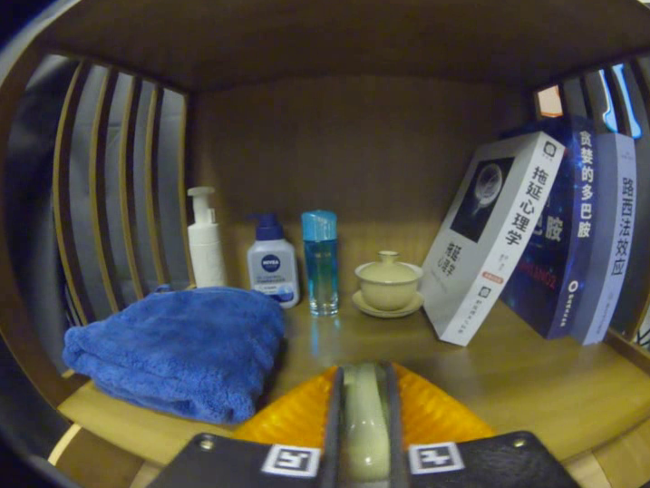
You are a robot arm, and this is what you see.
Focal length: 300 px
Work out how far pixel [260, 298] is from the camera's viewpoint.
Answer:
10.8 inches.
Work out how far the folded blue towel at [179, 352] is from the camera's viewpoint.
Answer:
6.7 inches.
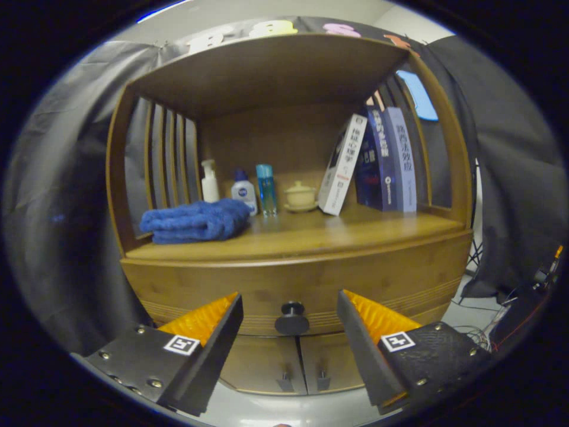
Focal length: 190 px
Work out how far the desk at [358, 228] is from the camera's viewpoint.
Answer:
10.6 inches.
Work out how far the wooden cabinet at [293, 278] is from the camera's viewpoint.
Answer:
8.1 inches.
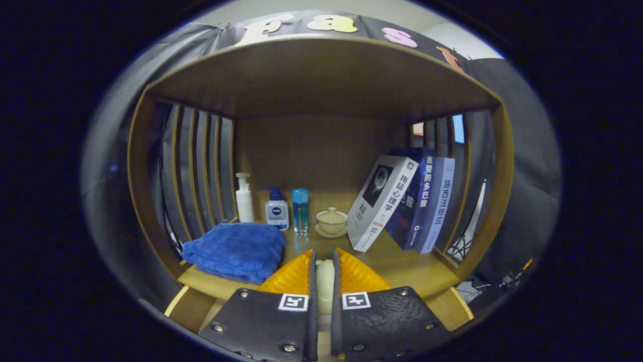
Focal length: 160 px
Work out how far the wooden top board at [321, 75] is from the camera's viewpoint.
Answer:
7.2 inches.
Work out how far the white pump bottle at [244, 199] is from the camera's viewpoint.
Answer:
15.6 inches.
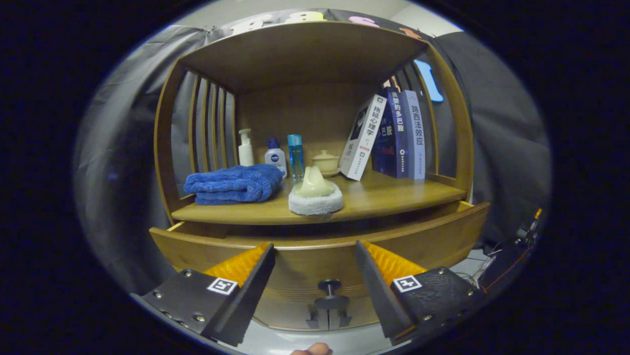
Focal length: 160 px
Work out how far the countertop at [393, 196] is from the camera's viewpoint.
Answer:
9.5 inches.
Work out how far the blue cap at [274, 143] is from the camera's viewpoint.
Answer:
18.0 inches.
